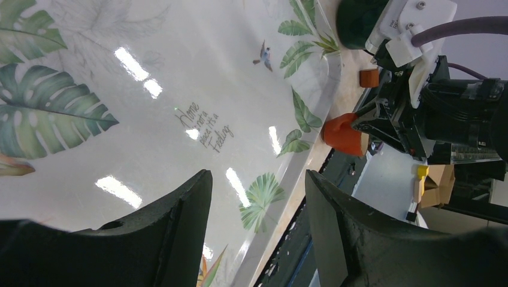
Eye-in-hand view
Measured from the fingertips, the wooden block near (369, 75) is 382 mm away.
